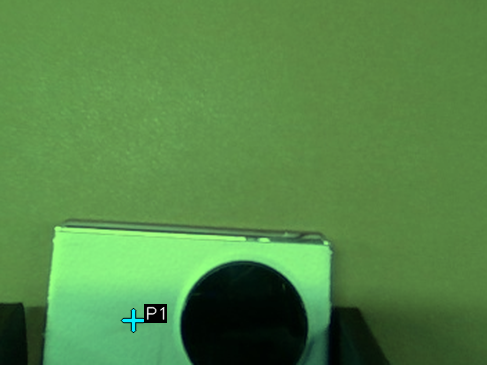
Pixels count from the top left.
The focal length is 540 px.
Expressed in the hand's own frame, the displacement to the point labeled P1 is 1.2 centimetres to the left, 1.0 centimetres up and 1.9 centimetres back.
